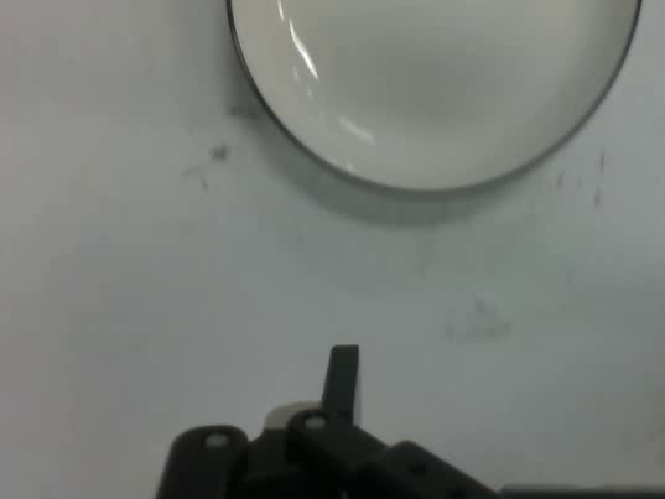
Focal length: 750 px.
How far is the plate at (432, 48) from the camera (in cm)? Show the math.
Physical span ≈ 16.9 cm
Edge pixels: (243, 65), (621, 65)
Span in pixels = 621 - 243 = 378 px
Depth = focal length × physical span / span in pixels = 750 × 16.9 / 378 = 33.5 cm
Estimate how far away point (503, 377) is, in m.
0.379
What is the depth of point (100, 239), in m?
0.397
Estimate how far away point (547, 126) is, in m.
0.347
